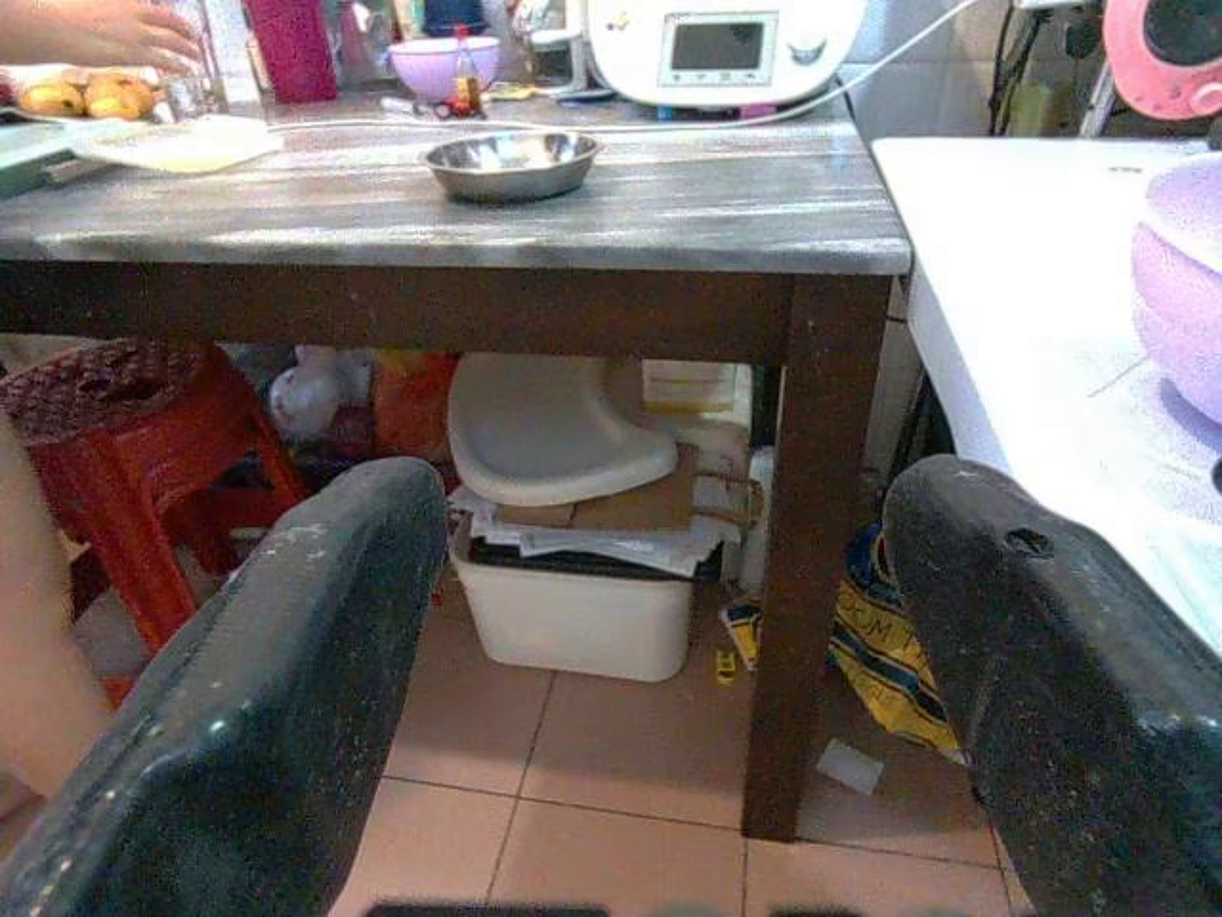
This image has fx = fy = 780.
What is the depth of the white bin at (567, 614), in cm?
102.0
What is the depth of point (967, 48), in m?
0.98
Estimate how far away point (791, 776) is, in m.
0.81
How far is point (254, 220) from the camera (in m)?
0.55
